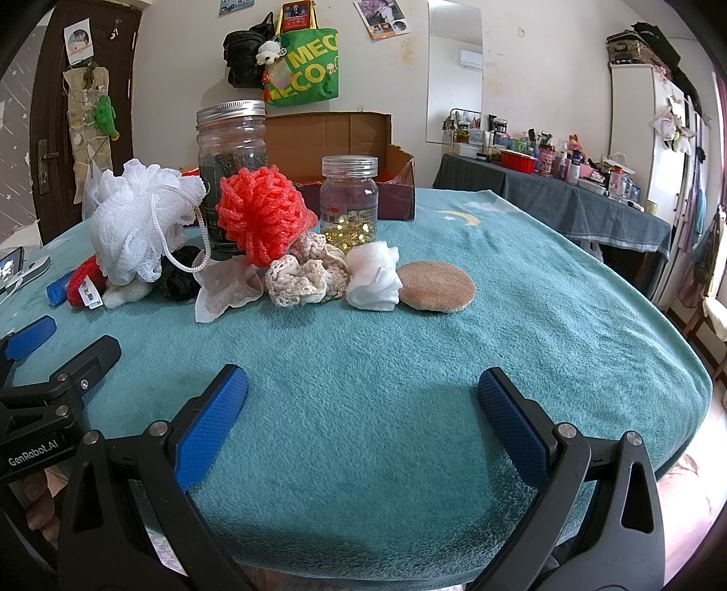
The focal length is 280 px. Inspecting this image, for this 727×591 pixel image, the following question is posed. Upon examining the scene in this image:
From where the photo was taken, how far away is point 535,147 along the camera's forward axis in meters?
1.084

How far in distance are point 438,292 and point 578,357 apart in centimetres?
9.2

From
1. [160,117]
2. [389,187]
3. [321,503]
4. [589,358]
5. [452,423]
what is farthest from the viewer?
[160,117]

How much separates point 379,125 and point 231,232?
0.440 m

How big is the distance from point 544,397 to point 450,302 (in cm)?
7.4

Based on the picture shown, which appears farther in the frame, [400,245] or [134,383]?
[400,245]

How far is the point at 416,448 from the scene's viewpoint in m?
0.085

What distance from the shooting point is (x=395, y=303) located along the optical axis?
0.502 ft

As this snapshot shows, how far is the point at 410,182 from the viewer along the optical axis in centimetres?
27.7

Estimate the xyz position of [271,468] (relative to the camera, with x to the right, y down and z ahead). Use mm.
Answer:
(-29, 59, 76)

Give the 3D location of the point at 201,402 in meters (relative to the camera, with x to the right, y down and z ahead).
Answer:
(-0.052, 0.037, 0.076)

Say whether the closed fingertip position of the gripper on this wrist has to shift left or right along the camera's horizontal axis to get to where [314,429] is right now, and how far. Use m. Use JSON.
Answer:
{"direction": "left", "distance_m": 0.018}

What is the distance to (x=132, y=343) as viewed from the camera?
0.394ft

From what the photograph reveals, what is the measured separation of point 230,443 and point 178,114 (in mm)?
1754

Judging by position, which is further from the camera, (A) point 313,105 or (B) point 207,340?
(A) point 313,105

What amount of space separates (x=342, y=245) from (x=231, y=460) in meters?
0.160

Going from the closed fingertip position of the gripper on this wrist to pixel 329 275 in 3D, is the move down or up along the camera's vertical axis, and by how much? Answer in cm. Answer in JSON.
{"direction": "up", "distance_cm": 4.5}

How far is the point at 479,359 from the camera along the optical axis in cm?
12.2

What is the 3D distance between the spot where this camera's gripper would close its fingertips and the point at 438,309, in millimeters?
53

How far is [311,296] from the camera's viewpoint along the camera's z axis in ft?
0.437

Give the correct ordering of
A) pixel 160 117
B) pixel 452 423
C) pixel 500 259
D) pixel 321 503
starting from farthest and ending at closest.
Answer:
pixel 160 117
pixel 500 259
pixel 452 423
pixel 321 503

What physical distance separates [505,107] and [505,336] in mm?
1569

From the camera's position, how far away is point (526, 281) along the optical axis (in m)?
0.189

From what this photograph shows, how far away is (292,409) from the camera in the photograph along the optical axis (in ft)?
0.323

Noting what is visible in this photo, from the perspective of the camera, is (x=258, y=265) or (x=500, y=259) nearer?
(x=258, y=265)

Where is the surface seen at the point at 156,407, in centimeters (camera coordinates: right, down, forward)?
(-8.8, 5.0, 8.9)

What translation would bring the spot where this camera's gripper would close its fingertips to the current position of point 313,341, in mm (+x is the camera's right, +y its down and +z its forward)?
(-24, -12, 4)
